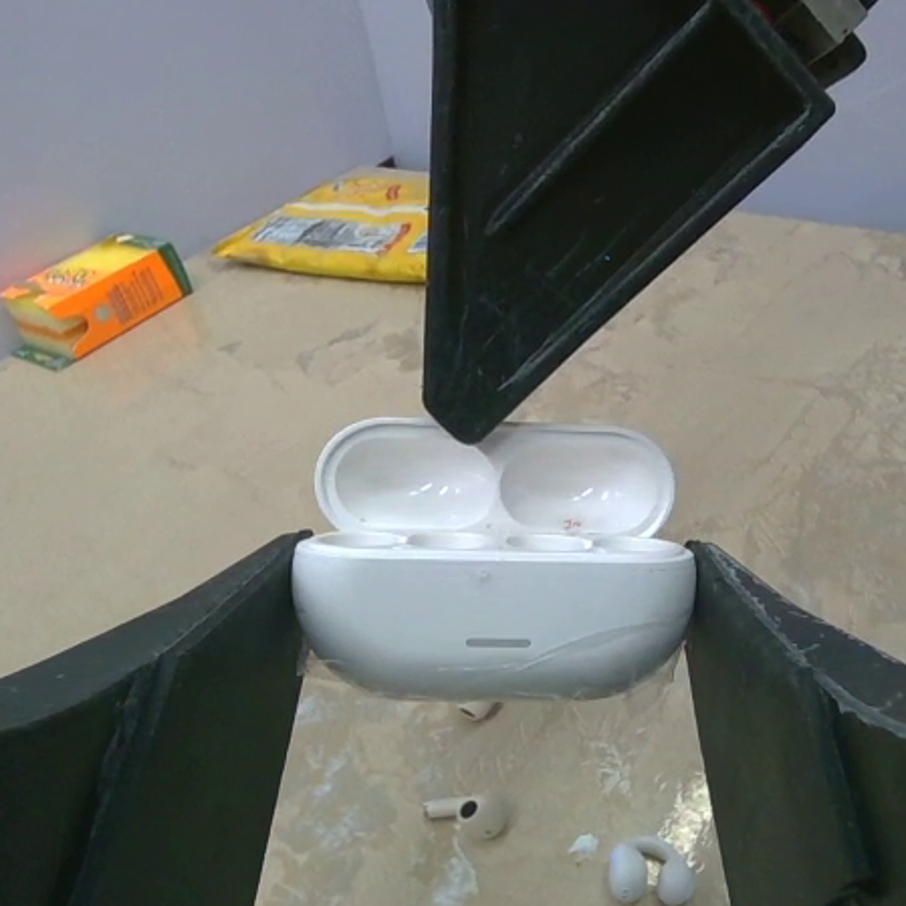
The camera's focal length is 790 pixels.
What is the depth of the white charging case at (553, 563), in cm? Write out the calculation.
True size ≈ 6.4 cm
Edge pixels: (296, 554), (693, 569)
Size in pixels = √((693 - 296)² + (569 - 554)²) = 397 px
Depth = focal length · true size / size in pixels = 790 · 6.4 / 397 = 12.7 cm
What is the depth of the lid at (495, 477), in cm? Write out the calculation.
True size ≈ 6.6 cm
Edge pixels: (315, 472), (672, 482)
Size in pixels = √((672 - 315)² + (482 - 472)²) = 357 px
Depth = focal length · true size / size in pixels = 790 · 6.6 / 357 = 14.6 cm
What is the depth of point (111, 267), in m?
0.619
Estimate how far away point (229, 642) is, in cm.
10.4
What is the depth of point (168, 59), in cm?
67.2
